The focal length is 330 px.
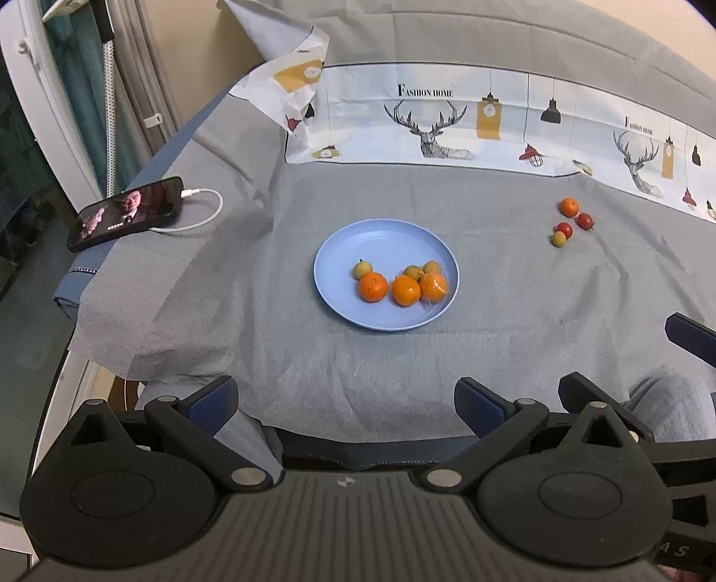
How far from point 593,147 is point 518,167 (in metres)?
0.276

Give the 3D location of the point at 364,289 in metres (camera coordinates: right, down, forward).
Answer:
(0.020, -0.012, 0.424)

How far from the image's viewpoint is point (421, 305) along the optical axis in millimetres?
427

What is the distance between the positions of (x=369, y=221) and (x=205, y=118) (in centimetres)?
31.7

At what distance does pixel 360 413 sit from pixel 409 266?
204 millimetres

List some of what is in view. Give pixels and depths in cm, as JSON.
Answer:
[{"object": "phone", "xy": [128, 213], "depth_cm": 31.5}, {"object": "blue plate", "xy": [340, 251], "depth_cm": 48.0}, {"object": "yellow-green fruit", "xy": [558, 238], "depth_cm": 48.1}, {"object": "grey cloth", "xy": [269, 314], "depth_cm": 43.4}, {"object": "printed deer-pattern sheet", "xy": [448, 121], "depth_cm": 67.9}]

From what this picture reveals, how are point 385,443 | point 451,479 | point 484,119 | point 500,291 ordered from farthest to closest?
point 484,119 → point 500,291 → point 385,443 → point 451,479

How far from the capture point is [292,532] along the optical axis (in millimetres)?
45

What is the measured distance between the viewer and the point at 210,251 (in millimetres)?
351

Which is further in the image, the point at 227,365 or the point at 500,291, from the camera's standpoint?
the point at 500,291

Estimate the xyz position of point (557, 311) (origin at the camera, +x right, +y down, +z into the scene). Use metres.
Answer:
(0.298, 0.018, 0.411)

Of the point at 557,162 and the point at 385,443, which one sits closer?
the point at 385,443

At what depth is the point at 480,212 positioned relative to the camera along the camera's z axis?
1.779 feet

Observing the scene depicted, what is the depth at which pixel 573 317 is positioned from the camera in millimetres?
401

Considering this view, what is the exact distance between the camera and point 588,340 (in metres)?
0.375

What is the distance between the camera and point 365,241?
0.494 meters

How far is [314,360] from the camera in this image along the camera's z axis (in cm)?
39.3

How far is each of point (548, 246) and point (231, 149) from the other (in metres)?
0.524
